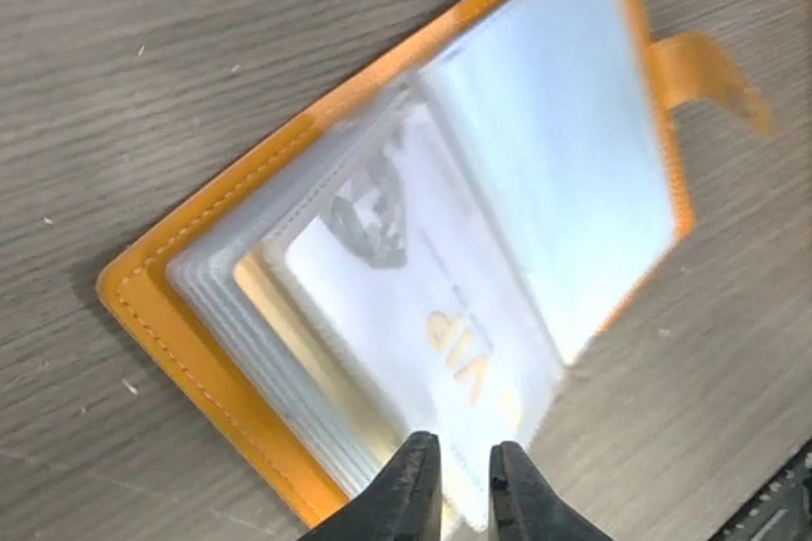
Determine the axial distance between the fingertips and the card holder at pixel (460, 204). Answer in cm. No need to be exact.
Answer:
The card holder at pixel (460, 204): 5 centimeters.
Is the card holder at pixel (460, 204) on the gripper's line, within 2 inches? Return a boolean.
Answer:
True
